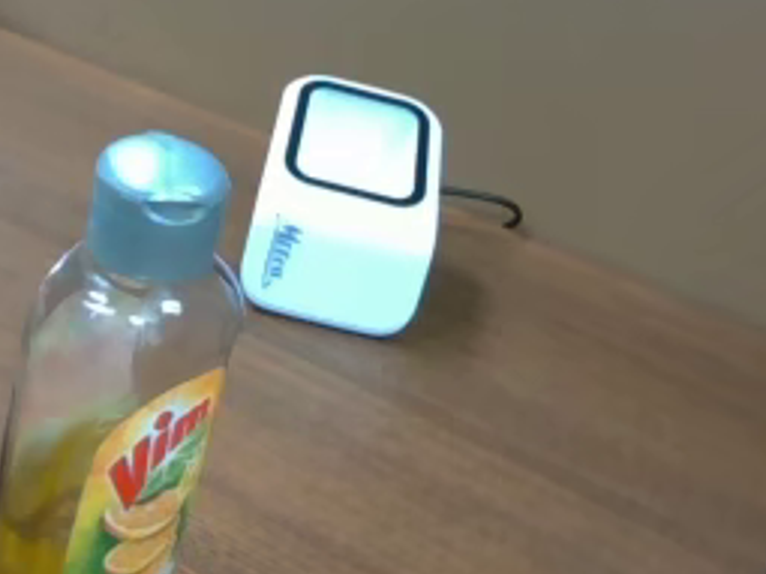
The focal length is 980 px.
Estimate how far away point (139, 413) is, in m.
0.23
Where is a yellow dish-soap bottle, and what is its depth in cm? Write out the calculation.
Location: (139, 308)
Edge pixels: (13, 399), (205, 446)
Apparent size = √((205 - 13)² + (446 - 399)²) = 198 px
True size ≈ 4.9 cm
Depth = focal length · true size / apparent size = 980 · 4.9 / 198 = 24.3 cm
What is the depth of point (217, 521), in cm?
35.0
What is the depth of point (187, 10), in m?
0.69
